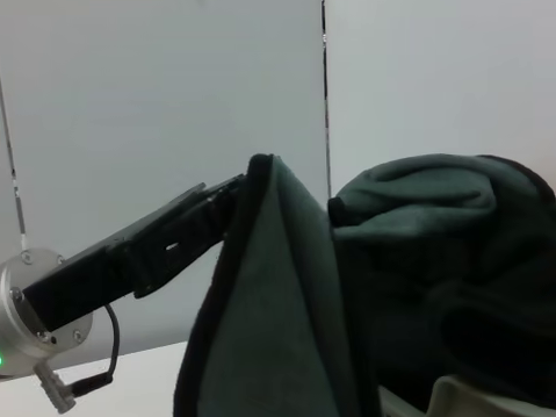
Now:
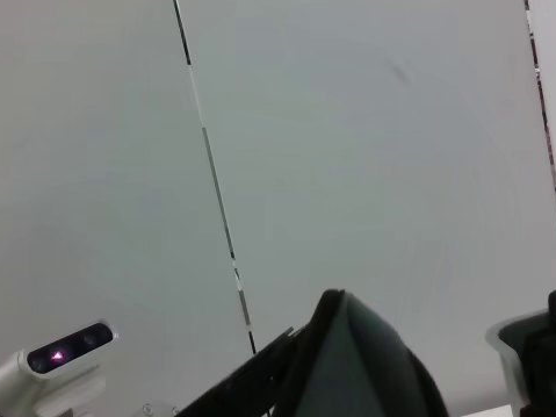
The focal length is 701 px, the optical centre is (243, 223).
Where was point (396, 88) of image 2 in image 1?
[195, 12]
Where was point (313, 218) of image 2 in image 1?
[101, 132]
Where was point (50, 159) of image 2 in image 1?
out of view
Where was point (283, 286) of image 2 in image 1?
[64, 197]
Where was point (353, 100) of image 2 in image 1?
[152, 16]
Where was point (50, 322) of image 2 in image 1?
out of view
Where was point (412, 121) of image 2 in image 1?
[208, 48]
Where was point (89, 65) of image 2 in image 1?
out of view
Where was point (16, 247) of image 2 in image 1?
out of view
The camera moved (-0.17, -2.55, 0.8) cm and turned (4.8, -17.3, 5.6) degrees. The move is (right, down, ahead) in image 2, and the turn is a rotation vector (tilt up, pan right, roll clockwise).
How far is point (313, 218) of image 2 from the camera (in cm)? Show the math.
In image 1: (101, 132)
Lens distortion: small
Without the rotation = (101, 132) rotated by (-4.8, 17.3, -5.6) degrees = (310, 196)
Shift in y = 196 - 218 = -22 px
Pixels from centre = 196 - 223 = -27 px
Depth = (focal length * move down - pixels from centre * move ahead) / shift = (701 * (-2.55) - (-27) * 0.8) / (-22) = (-1787.55 - (-21.6)) / (-22) = -1765.95 / (-22) = 80.3 cm
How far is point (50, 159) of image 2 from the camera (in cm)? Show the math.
In image 1: out of view, so can't triangulate
Estimated depth ≈ 77.1 cm
